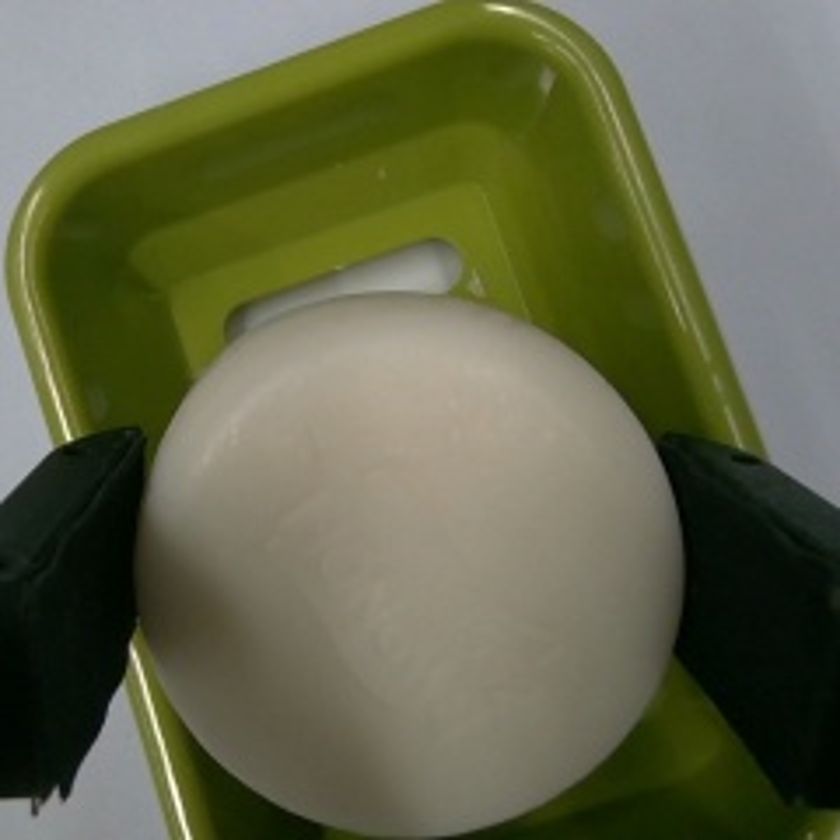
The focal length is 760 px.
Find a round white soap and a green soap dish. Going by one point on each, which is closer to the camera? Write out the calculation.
Round white soap: at (411, 544), depth ≈ 7.3 cm
Green soap dish: at (442, 131), depth ≈ 12.0 cm
Depths: 7.3 < 12.0
Closer: round white soap
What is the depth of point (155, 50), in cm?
14.6
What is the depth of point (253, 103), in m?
0.107
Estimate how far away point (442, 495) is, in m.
0.073
